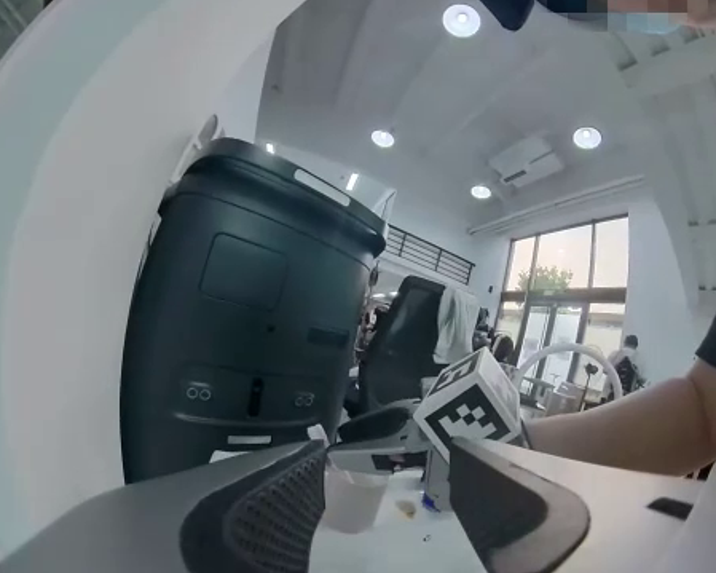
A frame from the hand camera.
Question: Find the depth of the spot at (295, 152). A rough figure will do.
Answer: around 5.7 m

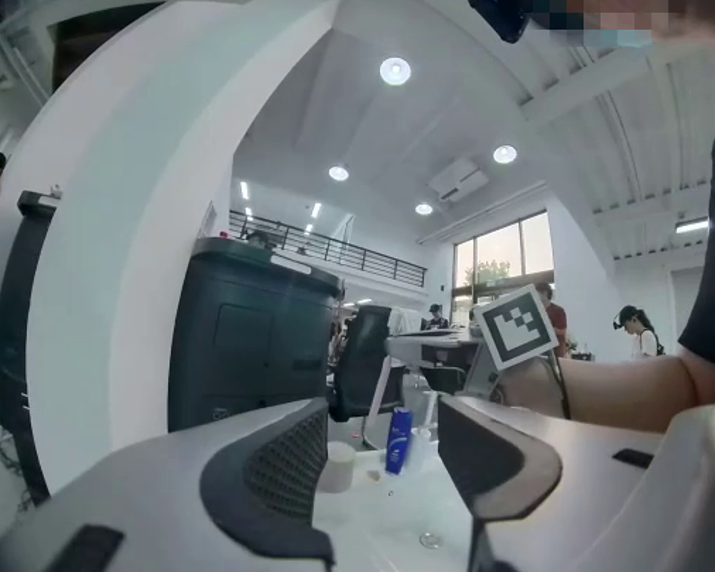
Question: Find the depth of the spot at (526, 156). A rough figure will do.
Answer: around 1.3 m

